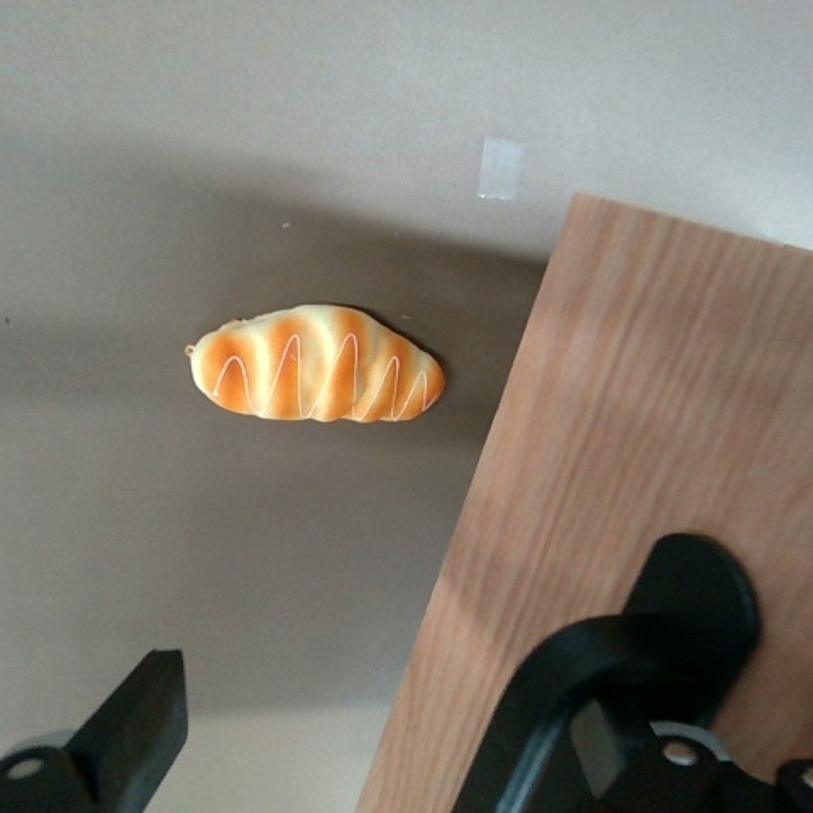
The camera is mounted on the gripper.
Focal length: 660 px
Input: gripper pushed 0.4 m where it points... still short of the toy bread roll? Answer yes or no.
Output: No.
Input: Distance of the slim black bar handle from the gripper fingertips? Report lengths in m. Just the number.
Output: 0.074
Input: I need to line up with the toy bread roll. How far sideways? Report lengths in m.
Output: 0.040 left
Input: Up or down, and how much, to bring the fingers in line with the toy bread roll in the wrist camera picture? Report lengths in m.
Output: 0.049 up
